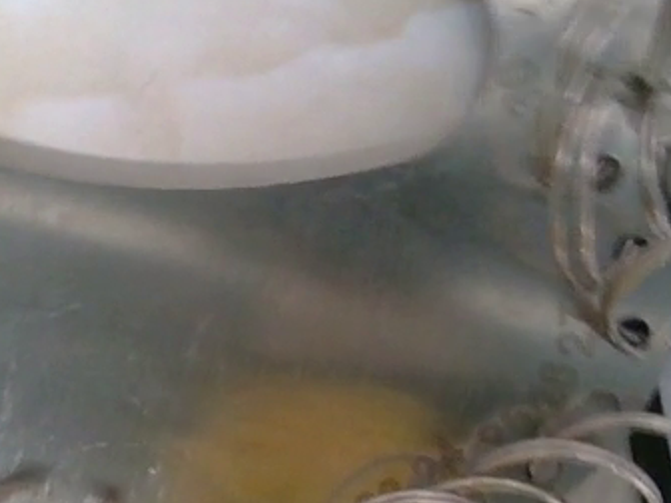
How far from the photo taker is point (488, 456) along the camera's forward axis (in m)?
0.10

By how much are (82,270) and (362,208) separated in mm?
35

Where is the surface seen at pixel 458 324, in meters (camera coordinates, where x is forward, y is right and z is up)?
(0.096, 0.015, -0.009)

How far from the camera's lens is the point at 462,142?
0.10m

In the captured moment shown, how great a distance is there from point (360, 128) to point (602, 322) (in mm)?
37

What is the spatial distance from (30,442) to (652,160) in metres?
0.08

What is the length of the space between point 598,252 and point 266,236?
39mm

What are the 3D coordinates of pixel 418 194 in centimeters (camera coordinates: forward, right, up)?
(9.5, 1.0, 0.7)

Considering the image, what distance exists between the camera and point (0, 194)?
95mm

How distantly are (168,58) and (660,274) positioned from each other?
0.06 m

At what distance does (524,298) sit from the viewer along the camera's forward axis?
96mm

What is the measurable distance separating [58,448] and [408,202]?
0.177ft

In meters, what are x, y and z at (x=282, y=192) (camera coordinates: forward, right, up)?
(0.095, -0.006, 0.007)

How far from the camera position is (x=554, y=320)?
96mm

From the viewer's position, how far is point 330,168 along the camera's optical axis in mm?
95

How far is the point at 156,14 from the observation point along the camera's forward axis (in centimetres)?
9.4

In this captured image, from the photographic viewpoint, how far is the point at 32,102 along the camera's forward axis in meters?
0.10

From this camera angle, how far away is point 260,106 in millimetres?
95
